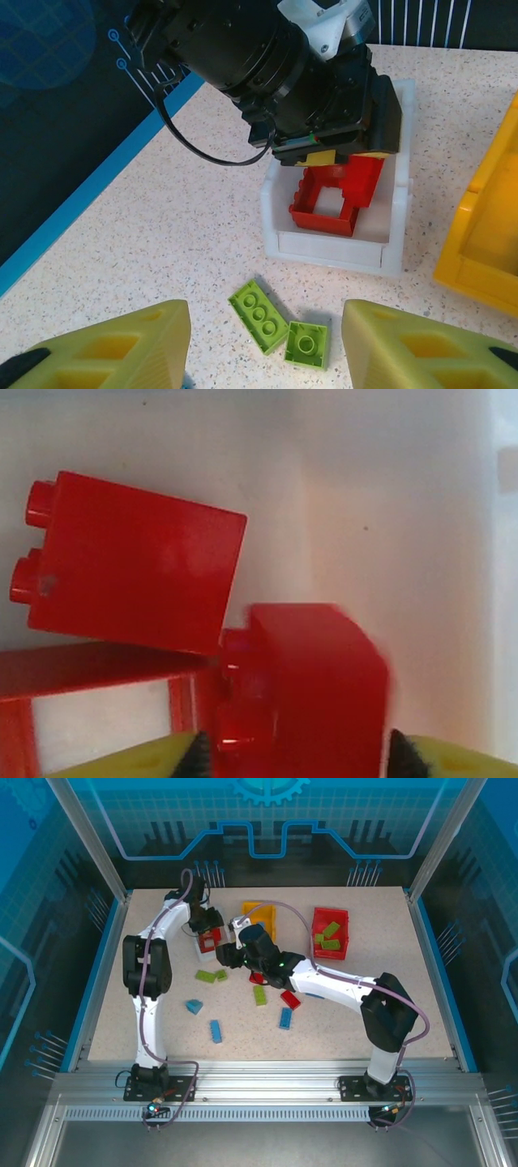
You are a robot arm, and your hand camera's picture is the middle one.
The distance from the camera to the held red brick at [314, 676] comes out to 0.090 m.
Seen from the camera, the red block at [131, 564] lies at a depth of 0.109 m.
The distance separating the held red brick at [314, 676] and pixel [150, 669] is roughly 0.044 m.
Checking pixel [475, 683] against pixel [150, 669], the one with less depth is pixel [475, 683].
